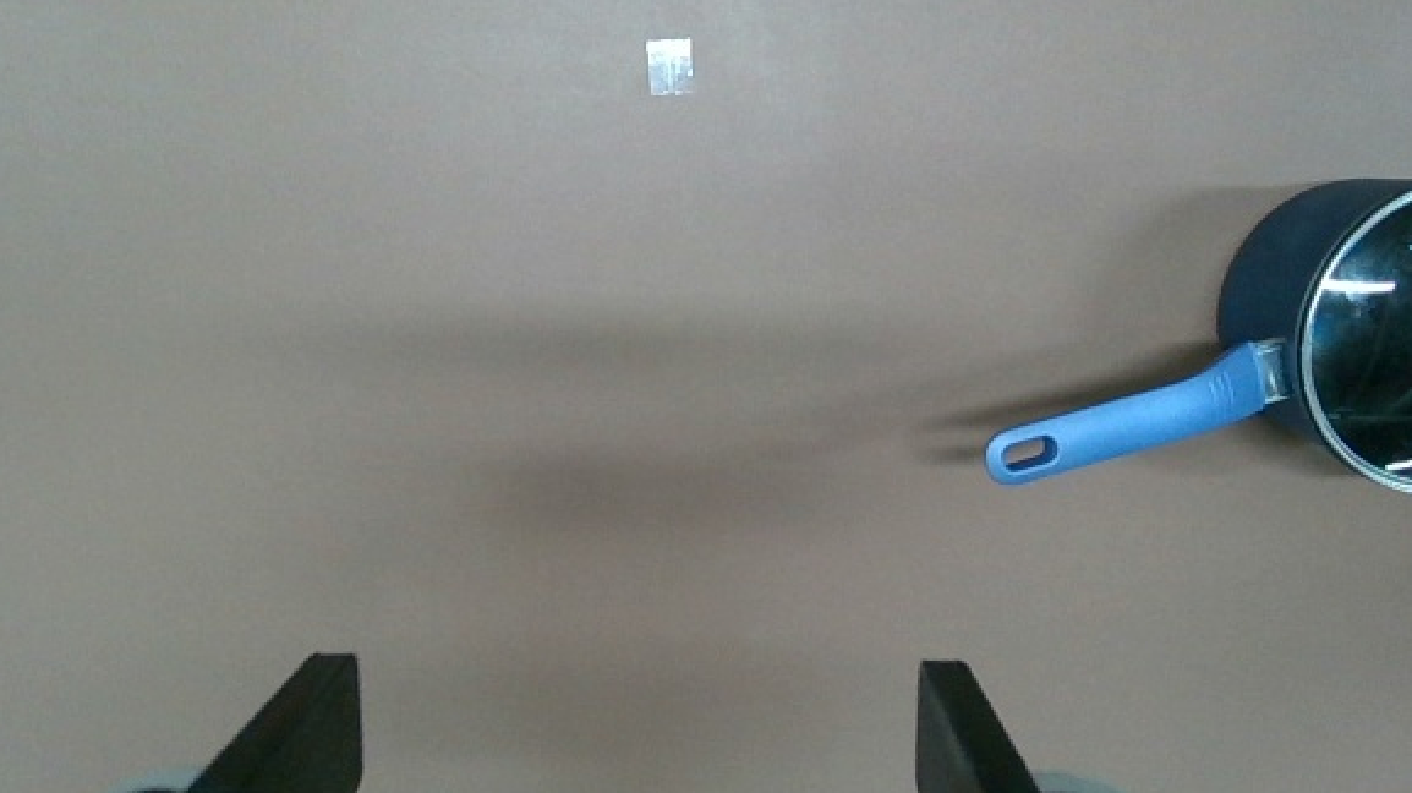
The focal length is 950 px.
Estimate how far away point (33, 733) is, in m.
0.585
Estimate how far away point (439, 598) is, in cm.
58.0
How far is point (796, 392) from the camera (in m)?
0.566
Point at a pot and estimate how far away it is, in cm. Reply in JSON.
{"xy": [1349, 294], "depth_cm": 49.2}
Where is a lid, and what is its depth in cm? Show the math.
Pixel: (1388, 356)
Endpoints: (1388, 204), (1388, 485)
Apparent size = 485 - 204 = 281 px
Physical size ≈ 15.2 cm
Depth = focal length · physical size / apparent size = 950 · 15.2 / 281 = 51.4 cm
